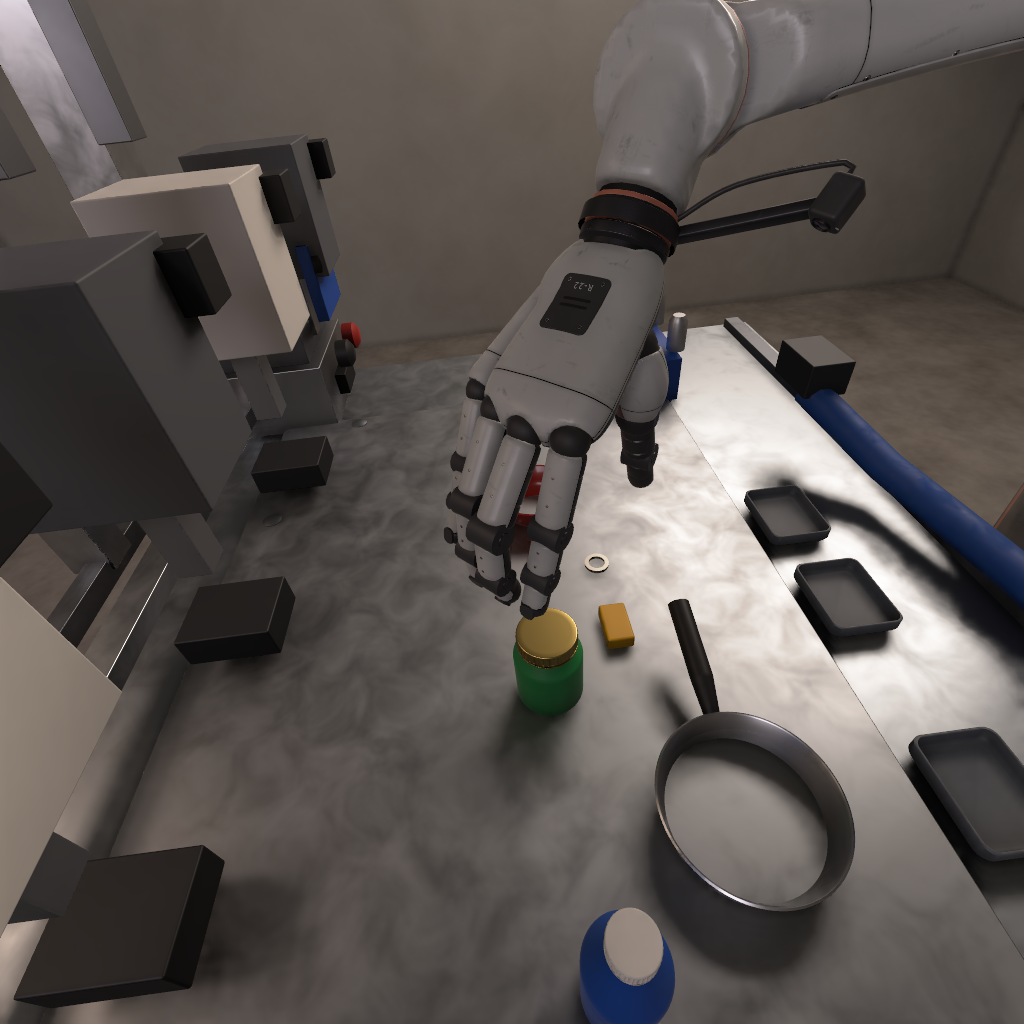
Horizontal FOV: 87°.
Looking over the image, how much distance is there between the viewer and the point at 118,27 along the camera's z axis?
2329 millimetres

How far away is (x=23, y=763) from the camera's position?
245 millimetres

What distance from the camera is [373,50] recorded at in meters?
2.456

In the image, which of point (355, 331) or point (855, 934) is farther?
point (355, 331)

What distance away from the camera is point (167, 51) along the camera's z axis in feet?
7.851

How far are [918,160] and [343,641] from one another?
3968 millimetres

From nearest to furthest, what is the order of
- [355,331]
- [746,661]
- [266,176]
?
[746,661] → [266,176] → [355,331]

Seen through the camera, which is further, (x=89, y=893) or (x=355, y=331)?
(x=355, y=331)

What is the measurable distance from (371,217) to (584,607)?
2946 millimetres

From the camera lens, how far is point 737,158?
9.438ft

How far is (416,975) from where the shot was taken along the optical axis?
39.3 centimetres

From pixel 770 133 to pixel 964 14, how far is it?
3.237 m

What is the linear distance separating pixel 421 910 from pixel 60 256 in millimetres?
542

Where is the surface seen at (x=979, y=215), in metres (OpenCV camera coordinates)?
(2.739, -1.737, 3.158)

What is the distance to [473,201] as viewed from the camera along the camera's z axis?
2.889 metres

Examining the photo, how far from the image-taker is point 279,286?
64.5 centimetres

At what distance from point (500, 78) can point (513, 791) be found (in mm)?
3112

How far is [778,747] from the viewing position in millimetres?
484

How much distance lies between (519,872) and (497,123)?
3.156 m

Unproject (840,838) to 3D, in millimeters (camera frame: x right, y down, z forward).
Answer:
(257, 255, 421)

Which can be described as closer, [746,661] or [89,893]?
[89,893]

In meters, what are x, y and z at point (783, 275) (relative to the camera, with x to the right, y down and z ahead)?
(1.667, -1.452, 3.311)

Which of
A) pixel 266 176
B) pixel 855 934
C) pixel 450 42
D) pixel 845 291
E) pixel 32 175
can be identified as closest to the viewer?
pixel 855 934
